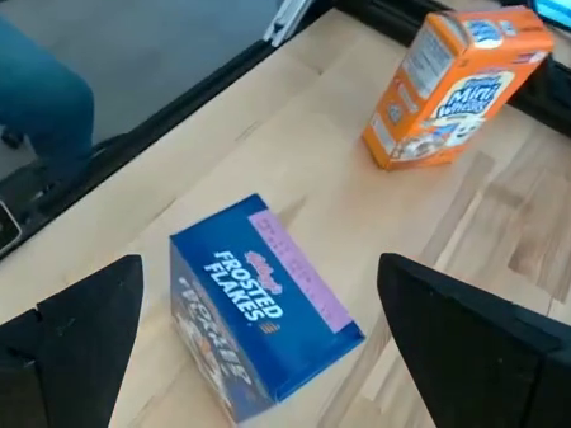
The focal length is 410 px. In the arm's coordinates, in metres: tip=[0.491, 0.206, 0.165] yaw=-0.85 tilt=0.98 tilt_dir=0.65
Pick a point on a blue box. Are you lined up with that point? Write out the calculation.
Blue box: at (267, 328)
Where the gripper would land, going straight down: (242, 323)
Error right in the picture ≈ 0.008 m
Error up in the picture ≈ -0.002 m
Picture right, in the arm's axes = (cos(yaw), sin(yaw)) = (cos(-0.85), sin(-0.85)) = (0.660, -0.751)
Picture up, in the arm's axes = (-sin(yaw), cos(yaw)) = (0.751, 0.660)
Move = error right * picture right + error up * picture up = 0.008 * (0.660, -0.751) + (-0.002) * (0.751, 0.660) = (0.004, -0.007) m
New position = tip + move = (0.491, 0.206) + (0.004, -0.007) = (0.495, 0.199) m
Distance to move = sqrt(0.004^2 + (-0.007)^2) = 0.008 m
Lined up (within 0.02 m)? 0.008 < 0.02, so yes
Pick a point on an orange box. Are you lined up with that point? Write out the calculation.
Orange box: at (479, 51)
Where the gripper would land, going straight down: (242, 323)
Error right in the picture ≈ 0.147 m
Error up in the picture ≈ 0.170 m
Picture right, in the arm's axes = (cos(yaw), sin(yaw)) = (cos(-0.85), sin(-0.85)) = (0.660, -0.751)
Picture up, in the arm's axes = (-sin(yaw), cos(yaw)) = (0.751, 0.660)
Move = error right * picture right + error up * picture up = 0.147 * (0.660, -0.751) + 0.170 * (0.751, 0.660) = (0.225, 0.002) m
New position = tip + move = (0.491, 0.206) + (0.225, 0.002) = (0.716, 0.208) m
Distance to move = sqrt(0.225^2 + 0.002^2) = 0.225 m
Lined up (within 0.02 m)? 0.225 >= 0.02, so no
